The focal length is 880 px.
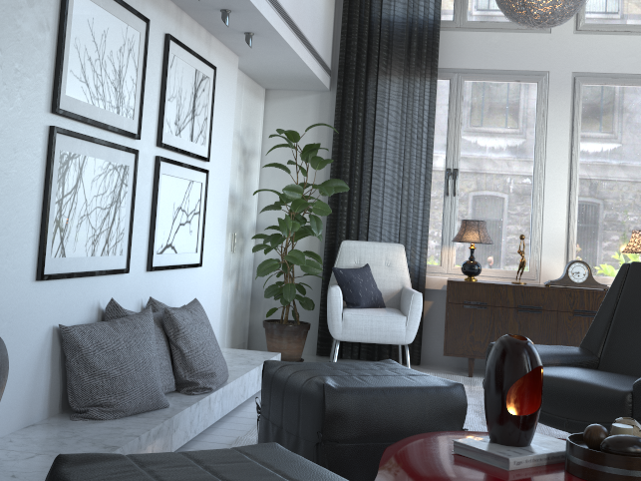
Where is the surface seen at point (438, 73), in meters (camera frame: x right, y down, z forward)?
(0.84, -1.19, 6.23)

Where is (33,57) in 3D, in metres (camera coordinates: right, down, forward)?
(-0.93, -0.59, 2.81)

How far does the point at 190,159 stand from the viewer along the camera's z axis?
14.8 feet

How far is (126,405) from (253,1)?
190cm

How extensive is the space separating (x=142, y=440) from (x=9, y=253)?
2.48ft

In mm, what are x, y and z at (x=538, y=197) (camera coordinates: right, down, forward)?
(1510, -302, 6114)

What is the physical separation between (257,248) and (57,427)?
2.83 metres

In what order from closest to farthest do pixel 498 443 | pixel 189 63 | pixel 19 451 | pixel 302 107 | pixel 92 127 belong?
pixel 498 443 < pixel 19 451 < pixel 92 127 < pixel 189 63 < pixel 302 107

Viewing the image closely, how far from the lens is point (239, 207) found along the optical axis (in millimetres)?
5959

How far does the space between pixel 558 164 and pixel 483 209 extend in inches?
23.5

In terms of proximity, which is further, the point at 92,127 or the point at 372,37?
the point at 372,37

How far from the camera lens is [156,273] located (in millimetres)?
4126

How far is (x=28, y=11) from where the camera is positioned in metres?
2.76

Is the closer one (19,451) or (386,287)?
(19,451)

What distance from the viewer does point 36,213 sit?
2.93 metres

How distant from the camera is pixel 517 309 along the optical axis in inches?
223

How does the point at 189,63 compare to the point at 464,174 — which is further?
the point at 464,174

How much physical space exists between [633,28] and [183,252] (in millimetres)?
3587

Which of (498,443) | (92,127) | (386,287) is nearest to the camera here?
(498,443)

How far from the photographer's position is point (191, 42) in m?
4.38

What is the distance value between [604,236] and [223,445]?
3.52 meters

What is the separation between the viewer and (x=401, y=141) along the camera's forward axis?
6126 mm

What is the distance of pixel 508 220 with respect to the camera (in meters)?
6.18
